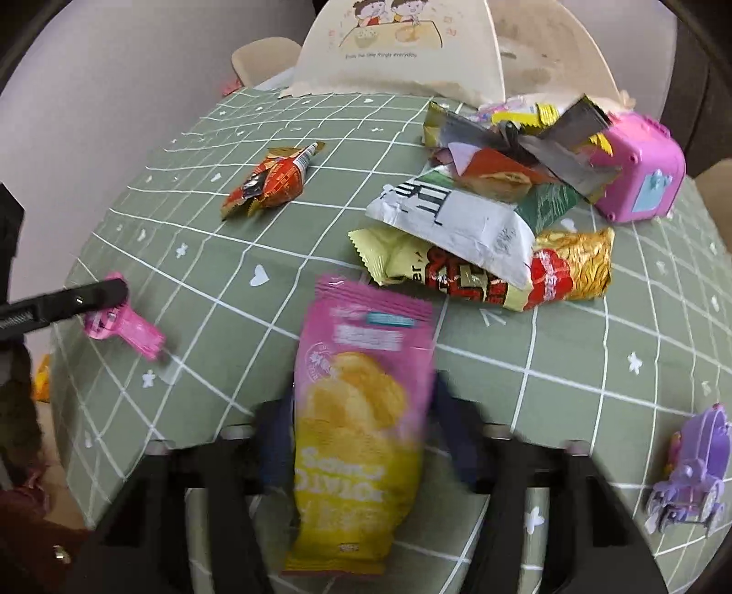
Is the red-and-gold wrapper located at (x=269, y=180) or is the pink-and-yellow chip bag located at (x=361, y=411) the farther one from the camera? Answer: red-and-gold wrapper
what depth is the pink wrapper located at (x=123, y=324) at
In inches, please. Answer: 5.5
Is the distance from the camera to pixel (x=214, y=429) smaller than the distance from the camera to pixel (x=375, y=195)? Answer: yes
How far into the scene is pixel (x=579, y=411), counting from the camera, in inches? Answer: 4.1
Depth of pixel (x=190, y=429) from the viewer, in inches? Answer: 5.1
